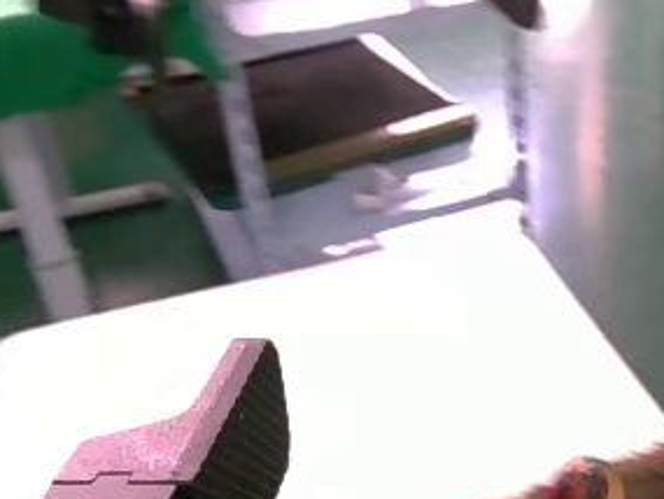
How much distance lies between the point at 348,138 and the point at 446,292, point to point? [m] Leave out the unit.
0.872

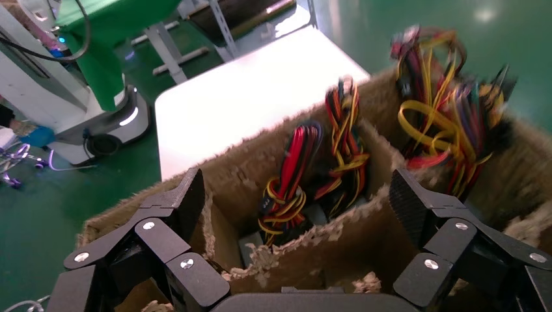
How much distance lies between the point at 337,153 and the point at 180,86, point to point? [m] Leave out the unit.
0.780

